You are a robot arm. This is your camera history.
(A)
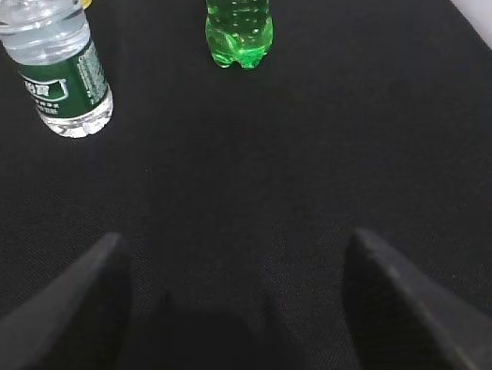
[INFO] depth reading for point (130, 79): 37.6 cm
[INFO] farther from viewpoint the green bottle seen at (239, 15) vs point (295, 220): the green bottle seen at (239, 15)
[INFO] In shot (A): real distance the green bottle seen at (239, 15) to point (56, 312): 31.0 cm
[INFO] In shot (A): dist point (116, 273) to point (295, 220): 19.5 cm
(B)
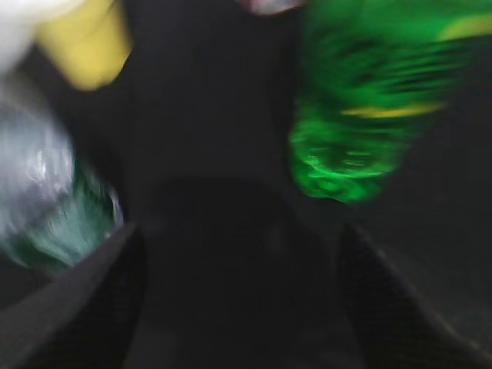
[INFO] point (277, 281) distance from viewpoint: 19.7 cm
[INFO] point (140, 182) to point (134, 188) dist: 0.6 cm
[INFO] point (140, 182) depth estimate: 22.8 cm
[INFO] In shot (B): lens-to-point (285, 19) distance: 27.0 cm
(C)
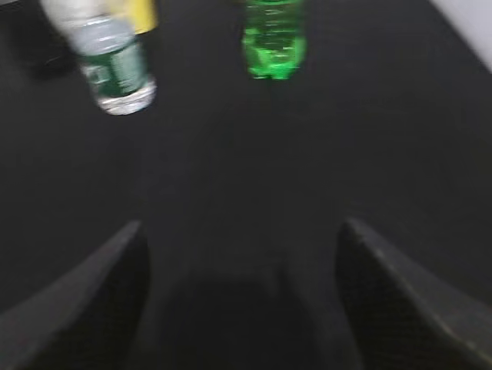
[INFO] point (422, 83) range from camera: 36.5 cm
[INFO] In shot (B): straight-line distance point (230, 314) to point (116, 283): 11.1 cm
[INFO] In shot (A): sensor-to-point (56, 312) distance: 8.1 cm
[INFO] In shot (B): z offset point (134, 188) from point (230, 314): 3.6 cm
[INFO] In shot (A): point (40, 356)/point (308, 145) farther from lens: point (308, 145)
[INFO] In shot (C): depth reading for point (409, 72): 37.6 cm
